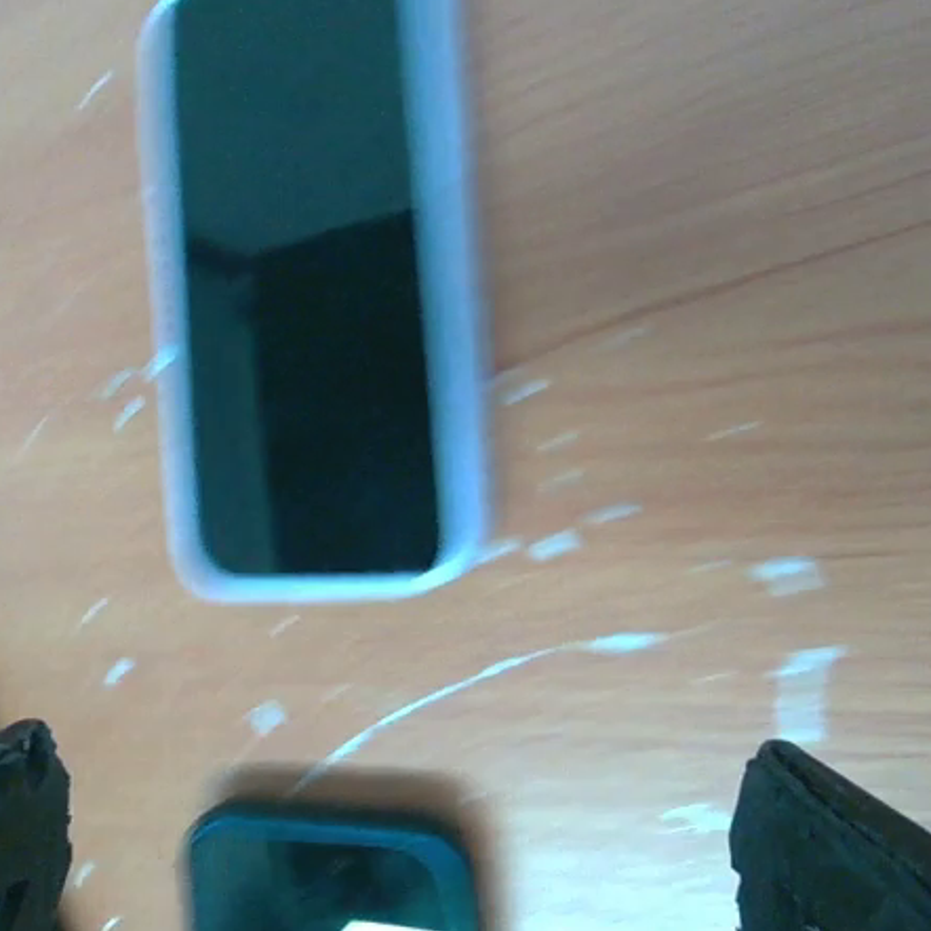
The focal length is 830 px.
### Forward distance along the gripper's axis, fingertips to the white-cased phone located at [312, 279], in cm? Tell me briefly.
11.5 cm.

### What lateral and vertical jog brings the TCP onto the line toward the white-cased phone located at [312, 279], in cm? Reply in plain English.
Needs 2.1 cm left and 2.8 cm up to point at the white-cased phone located at [312, 279].

